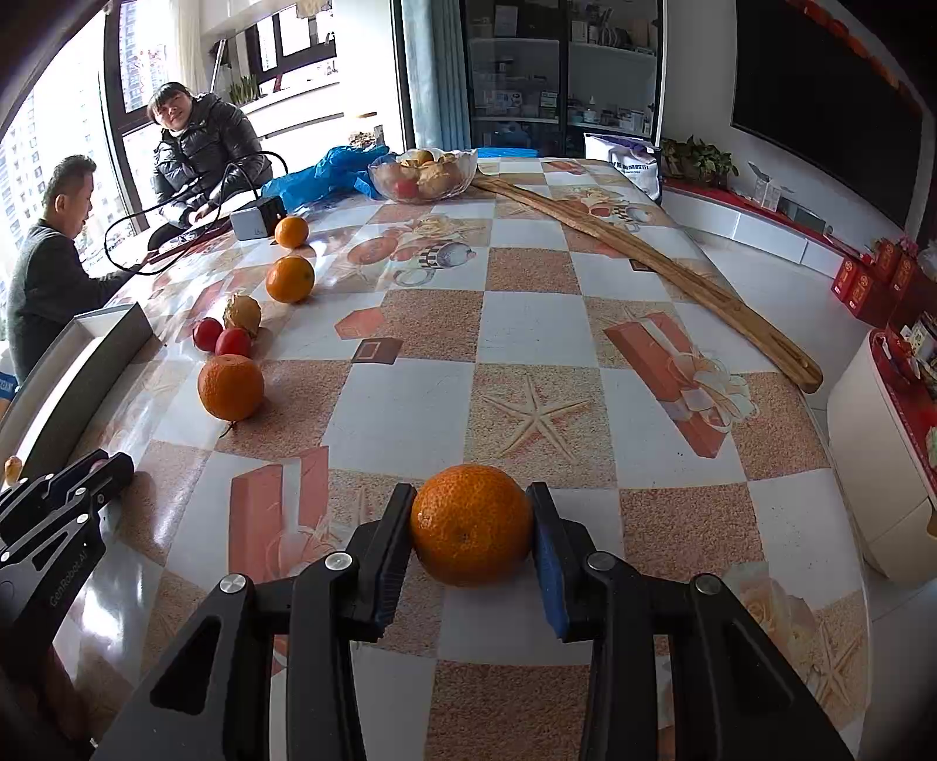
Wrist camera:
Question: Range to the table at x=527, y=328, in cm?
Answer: 19.1

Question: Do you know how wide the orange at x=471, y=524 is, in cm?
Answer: 3.4

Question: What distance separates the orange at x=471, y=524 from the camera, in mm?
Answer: 90

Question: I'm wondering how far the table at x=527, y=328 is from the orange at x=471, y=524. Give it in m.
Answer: 0.127

